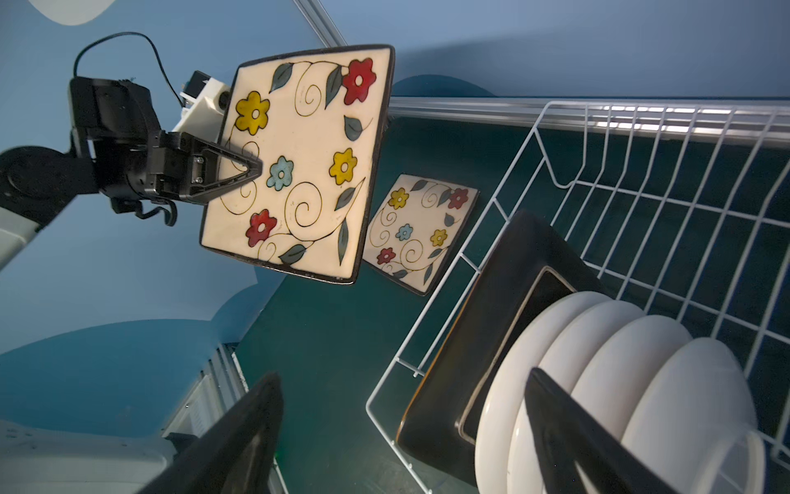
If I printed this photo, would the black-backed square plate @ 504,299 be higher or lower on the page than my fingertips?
Higher.
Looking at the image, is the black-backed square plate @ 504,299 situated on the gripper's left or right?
Right.
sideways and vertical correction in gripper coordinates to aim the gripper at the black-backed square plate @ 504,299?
8.5 centimeters right, 5.6 centimeters down.
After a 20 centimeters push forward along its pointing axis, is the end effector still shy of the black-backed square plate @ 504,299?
No.
